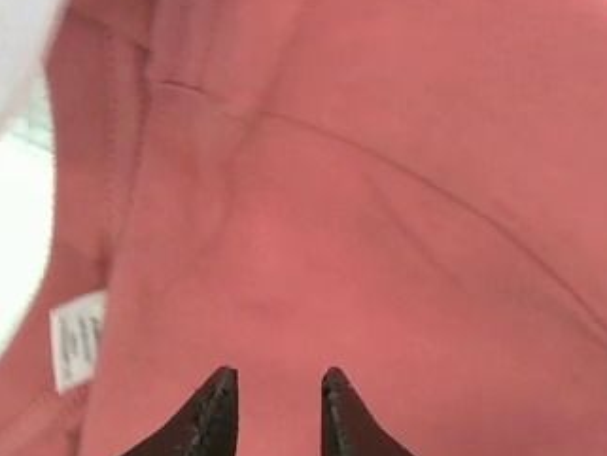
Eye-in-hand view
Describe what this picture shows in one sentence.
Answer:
A close, slightly blurry view of a reddish-pink piece of fabric with seams and a small white tag at the left, with two dark gripper fingertips at the bottom edge.
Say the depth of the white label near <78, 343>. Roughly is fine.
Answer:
It's roughly 23 cm from the lens.
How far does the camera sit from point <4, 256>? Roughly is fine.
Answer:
23 cm, roughly.
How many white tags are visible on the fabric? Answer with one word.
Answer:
One
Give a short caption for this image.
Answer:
Gripper over reddish-pink fabric
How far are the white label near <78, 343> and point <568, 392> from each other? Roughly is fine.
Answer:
About 16 cm apart.
